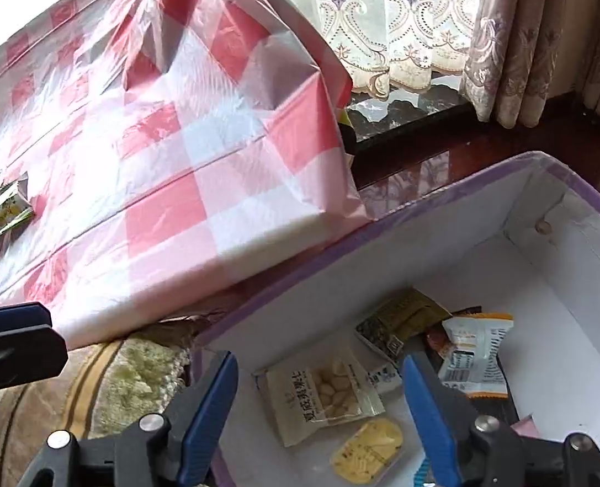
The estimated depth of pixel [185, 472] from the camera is 62 mm.
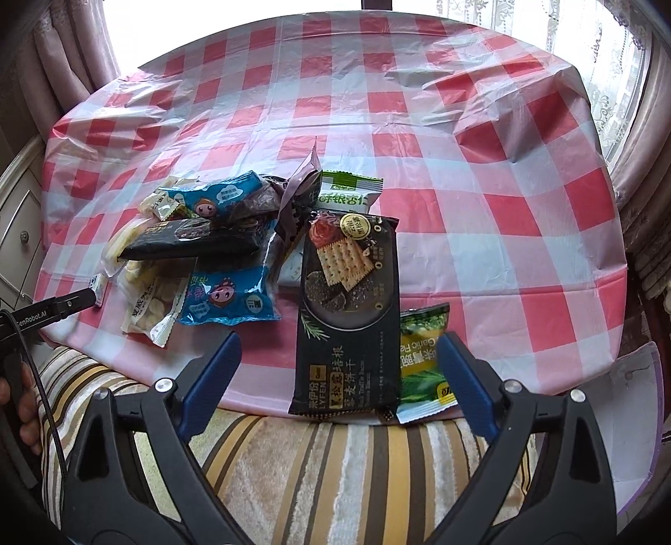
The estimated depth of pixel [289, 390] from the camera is 144 mm.
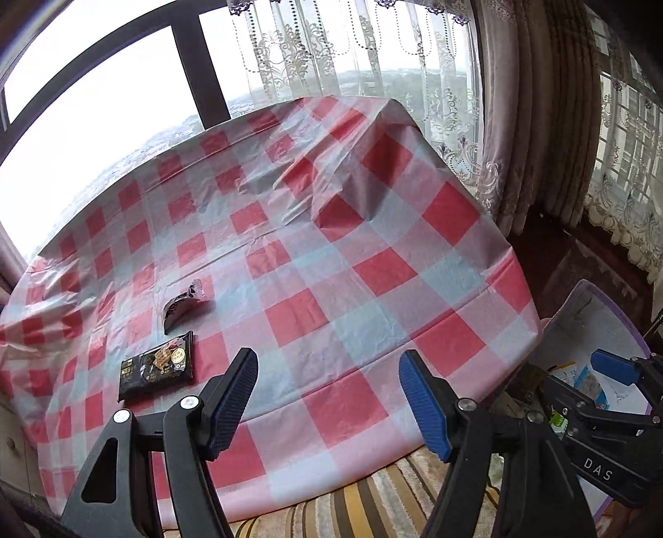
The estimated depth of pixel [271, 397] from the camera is 211 mm.
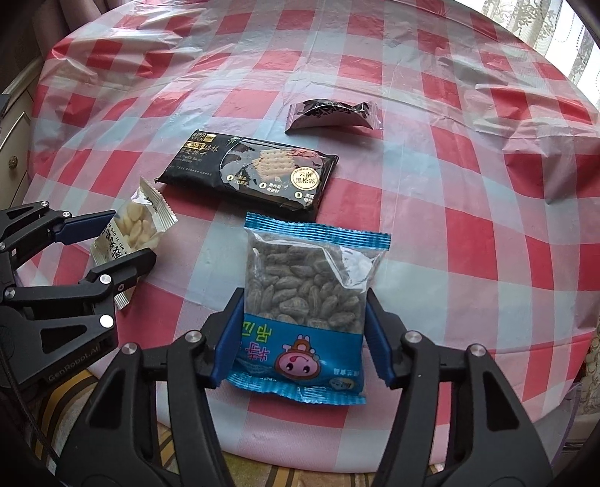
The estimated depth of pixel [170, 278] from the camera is 135 mm.
